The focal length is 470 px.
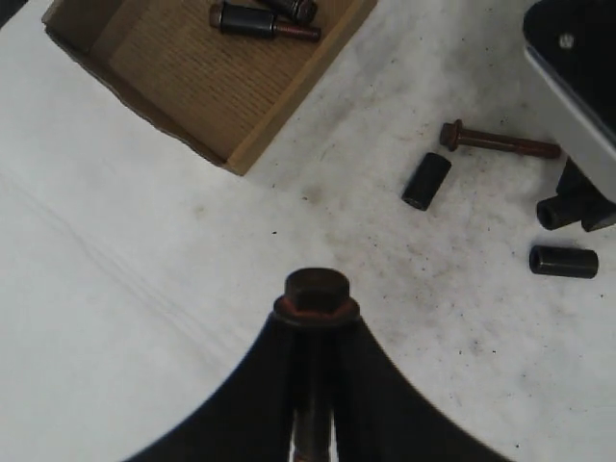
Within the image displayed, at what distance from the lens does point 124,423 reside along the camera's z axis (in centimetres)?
30.5

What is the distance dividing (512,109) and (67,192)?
0.30 meters

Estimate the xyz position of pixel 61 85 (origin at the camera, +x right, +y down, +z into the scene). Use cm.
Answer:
(-17.1, -8.6, 33.0)

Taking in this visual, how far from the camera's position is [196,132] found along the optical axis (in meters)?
0.32

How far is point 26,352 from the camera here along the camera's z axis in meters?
0.31

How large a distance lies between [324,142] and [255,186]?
0.05 m

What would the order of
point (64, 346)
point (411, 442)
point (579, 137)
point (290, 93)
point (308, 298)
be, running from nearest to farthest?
point (411, 442), point (308, 298), point (579, 137), point (290, 93), point (64, 346)

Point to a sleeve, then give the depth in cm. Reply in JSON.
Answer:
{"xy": [426, 180], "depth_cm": 29.4}

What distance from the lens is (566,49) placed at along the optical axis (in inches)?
6.30

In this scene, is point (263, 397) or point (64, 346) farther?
point (64, 346)

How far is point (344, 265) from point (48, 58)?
9.79 inches

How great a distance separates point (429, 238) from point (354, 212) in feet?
0.17

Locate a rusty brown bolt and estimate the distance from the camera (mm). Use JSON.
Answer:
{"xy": [315, 298], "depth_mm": 104}

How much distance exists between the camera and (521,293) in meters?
0.30

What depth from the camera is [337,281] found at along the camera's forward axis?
0.353ft

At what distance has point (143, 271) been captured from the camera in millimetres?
314

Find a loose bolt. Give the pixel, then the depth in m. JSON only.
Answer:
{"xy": [500, 143], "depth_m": 0.299}

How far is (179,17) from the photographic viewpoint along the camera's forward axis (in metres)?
0.33

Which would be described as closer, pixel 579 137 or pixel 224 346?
pixel 579 137

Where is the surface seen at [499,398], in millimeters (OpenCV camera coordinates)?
(116, 115, 293)
